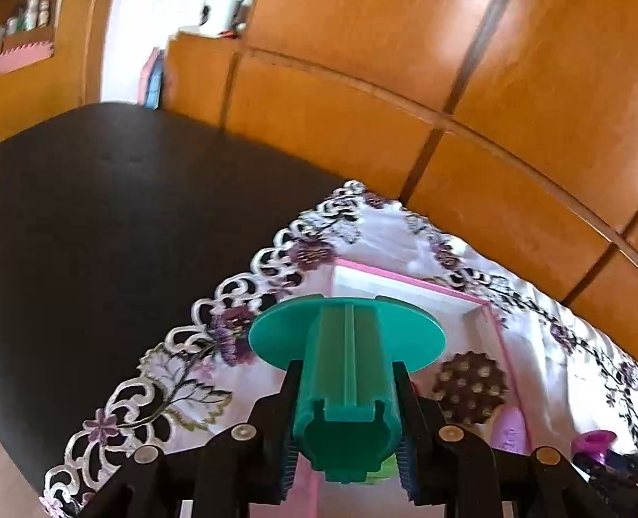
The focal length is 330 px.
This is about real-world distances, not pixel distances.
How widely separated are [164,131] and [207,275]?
1.249 ft

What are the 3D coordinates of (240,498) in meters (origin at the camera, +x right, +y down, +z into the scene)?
(-0.017, 0.049, 0.053)

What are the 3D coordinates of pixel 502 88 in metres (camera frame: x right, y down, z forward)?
(0.260, -0.258, 0.377)

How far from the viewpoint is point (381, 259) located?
0.379m

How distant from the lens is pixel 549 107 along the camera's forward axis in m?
0.357

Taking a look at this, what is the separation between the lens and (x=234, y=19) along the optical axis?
0.566 metres

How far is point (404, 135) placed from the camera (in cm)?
48.2

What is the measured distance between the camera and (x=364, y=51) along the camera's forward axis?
1.414ft

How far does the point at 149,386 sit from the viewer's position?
20.3 centimetres

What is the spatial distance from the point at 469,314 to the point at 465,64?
356 mm

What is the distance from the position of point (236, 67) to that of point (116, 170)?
291 millimetres

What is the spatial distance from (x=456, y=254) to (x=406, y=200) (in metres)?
0.137

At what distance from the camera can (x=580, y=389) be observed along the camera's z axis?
0.313 metres

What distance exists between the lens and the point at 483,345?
314mm

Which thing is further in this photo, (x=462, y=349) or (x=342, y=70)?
(x=342, y=70)

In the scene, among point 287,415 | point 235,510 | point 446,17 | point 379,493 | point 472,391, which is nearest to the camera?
point 235,510

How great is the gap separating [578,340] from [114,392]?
1.978 ft

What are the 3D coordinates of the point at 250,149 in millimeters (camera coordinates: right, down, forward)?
(-119, -187, 529)

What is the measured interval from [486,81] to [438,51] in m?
0.082

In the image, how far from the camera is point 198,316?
0.858 ft

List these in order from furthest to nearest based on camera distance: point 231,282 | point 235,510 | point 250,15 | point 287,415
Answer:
1. point 250,15
2. point 231,282
3. point 287,415
4. point 235,510

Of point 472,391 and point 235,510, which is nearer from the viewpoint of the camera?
point 235,510
